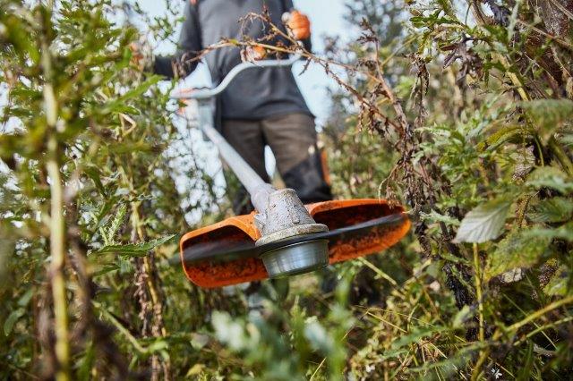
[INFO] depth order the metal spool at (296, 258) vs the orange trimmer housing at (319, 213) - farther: The orange trimmer housing
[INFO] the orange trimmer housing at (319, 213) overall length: 38.9 centimeters
